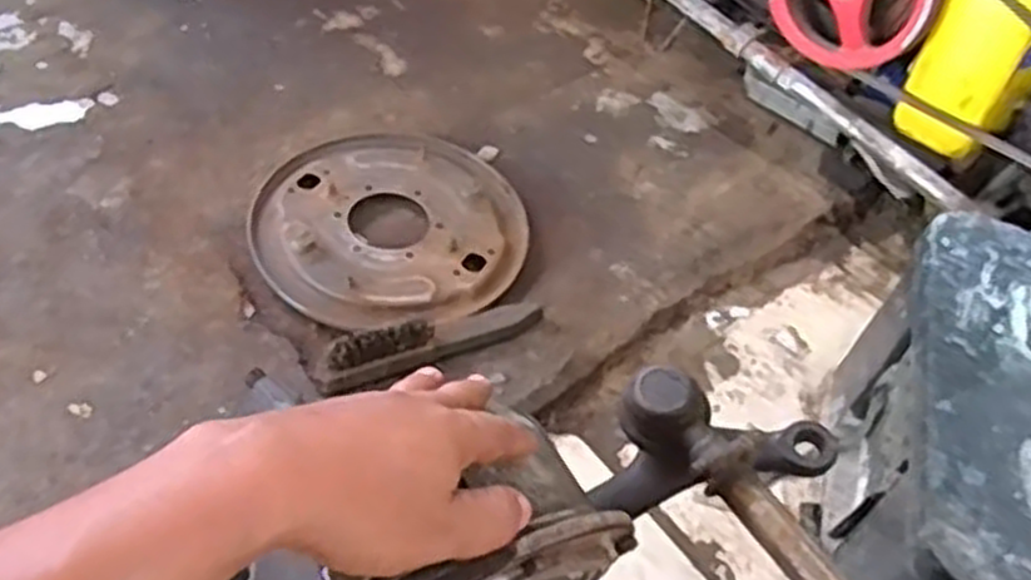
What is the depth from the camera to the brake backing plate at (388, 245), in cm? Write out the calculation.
Opposite edges: (246, 232), (531, 232)
True size parallel to the image plane ~ 31.2 cm
Size in the image = 531 - 246 = 285 px
Focal length ~ 930 px
Distance from the camera = focal length * true size / size in the image = 930 * 31.2 / 285 = 101.8 cm
